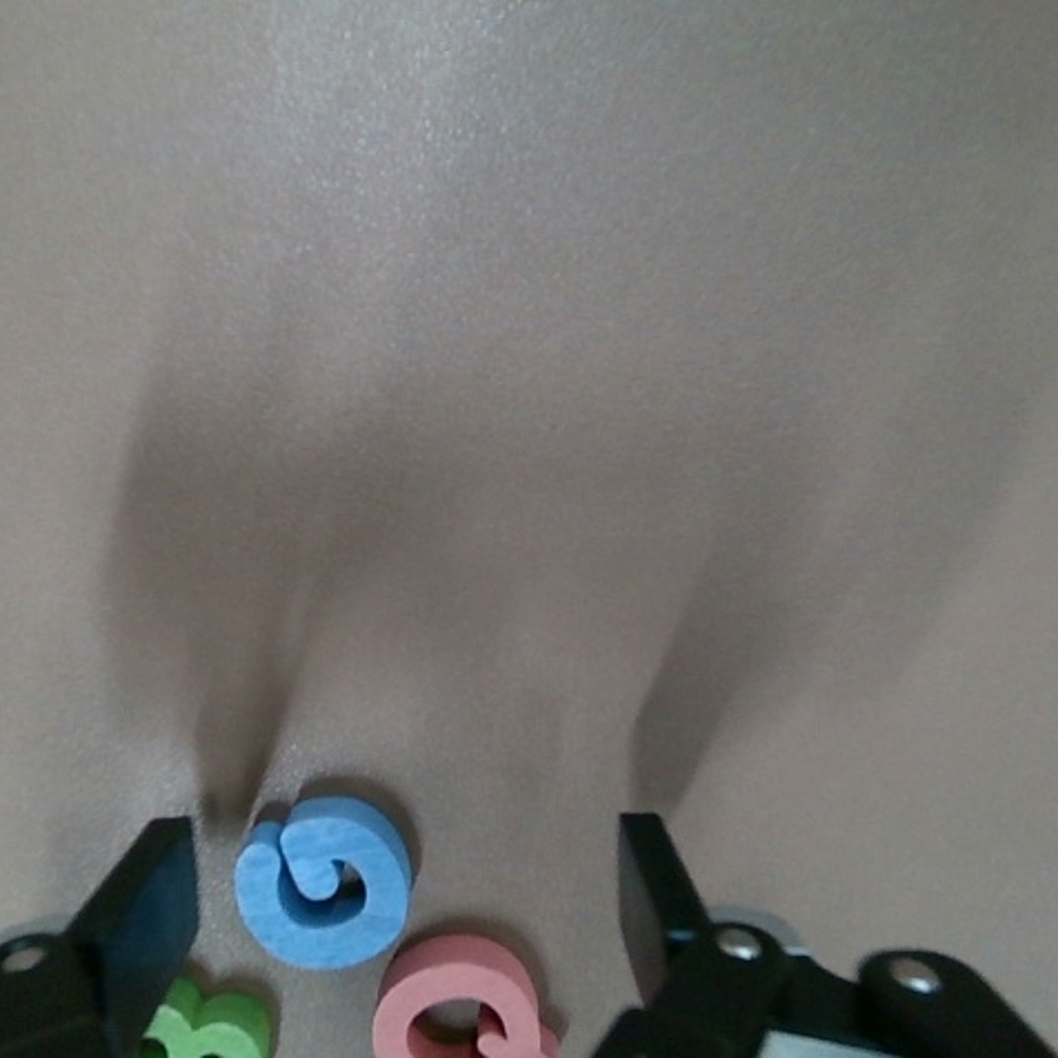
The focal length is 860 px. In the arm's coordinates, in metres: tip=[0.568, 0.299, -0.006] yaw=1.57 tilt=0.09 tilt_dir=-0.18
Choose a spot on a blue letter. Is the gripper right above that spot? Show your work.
Blue letter: pixel (325, 881)
Where the gripper would land: (406, 841)
Offset right in the image ≈ -0.015 m
Offset up in the image ≈ -0.005 m
Image right, in the arm's axes = (cos(yaw), sin(yaw)) = (cos(1.57), sin(1.57)) = (0.001, 1.000)
Image up, in the arm's axes = (-sin(yaw), cos(yaw)) = (-1.000, 0.001)
Move = offset right × image right + offset up × image up = -0.015 × (0.001, 1.000) + (-0.005) × (-1.000, 0.001) = (0.005, -0.015) m
Target = tip + move = (0.568, 0.299) + (0.005, -0.015) = (0.573, 0.284) m
Length of the move = √(0.005² + (-0.015)²) = 0.016 m
Lined up (within 0.02 m)? 0.016 < 0.02, so yes
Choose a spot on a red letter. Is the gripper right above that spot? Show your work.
Red letter: pixel (463, 1016)
Where the gripper would land: (406, 841)
Offset right in the image ≈ 0.010 m
Offset up in the image ≈ -0.038 m
Image right, in the arm's axes = (cos(yaw), sin(yaw)) = (cos(1.57), sin(1.57)) = (0.001, 1.000)
Image up, in the arm's axes = (-sin(yaw), cos(yaw)) = (-1.000, 0.001)
Move = offset right × image right + offset up × image up = 0.010 × (0.001, 1.000) + (-0.038) × (-1.000, 0.001) = (0.038, 0.010) m
Target = tip + move = (0.568, 0.299) + (0.038, 0.010) = (0.606, 0.309) m
Length of the move = √(0.038² + 0.010²) = 0.039 m
Lined up (within 0.02 m)? 0.039 ≥ 0.02, so no
